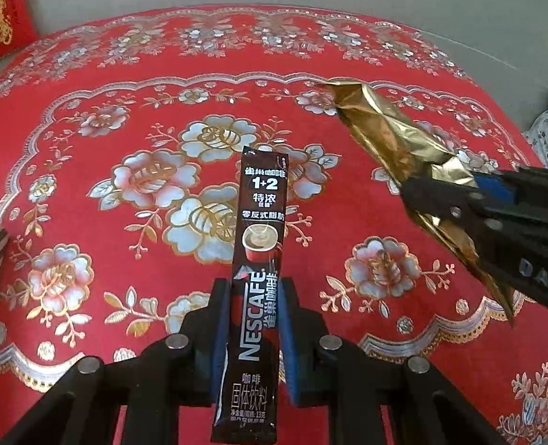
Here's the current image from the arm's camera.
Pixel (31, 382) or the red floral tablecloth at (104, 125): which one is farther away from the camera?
That would be the red floral tablecloth at (104, 125).
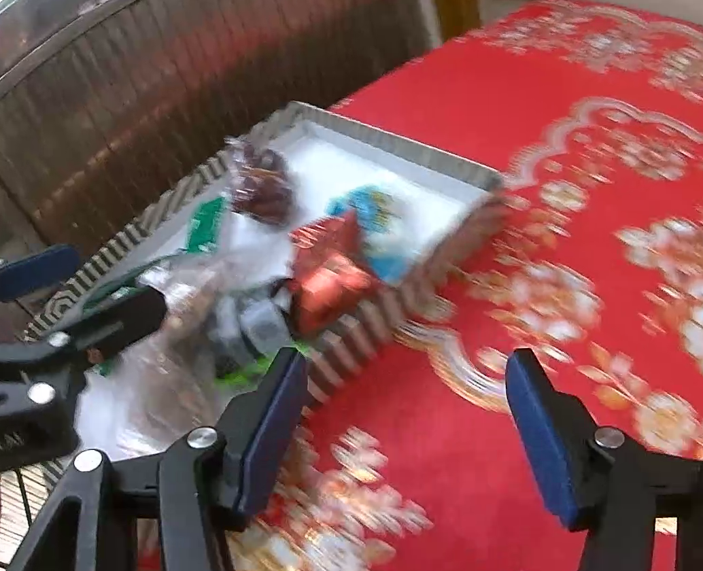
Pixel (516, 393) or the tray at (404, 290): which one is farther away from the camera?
That would be the tray at (404, 290).
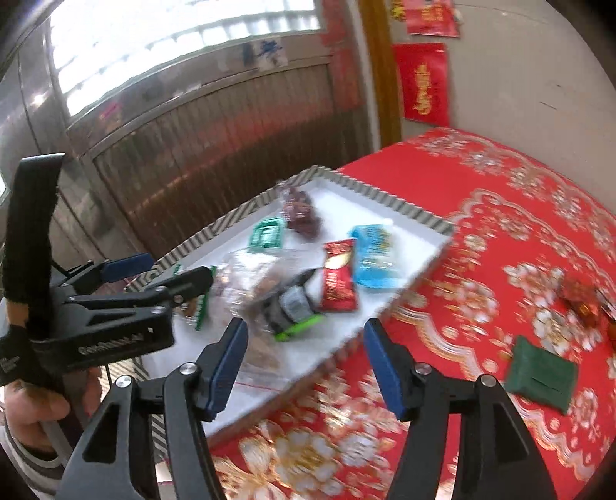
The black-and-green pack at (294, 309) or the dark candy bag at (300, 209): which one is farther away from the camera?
That would be the dark candy bag.
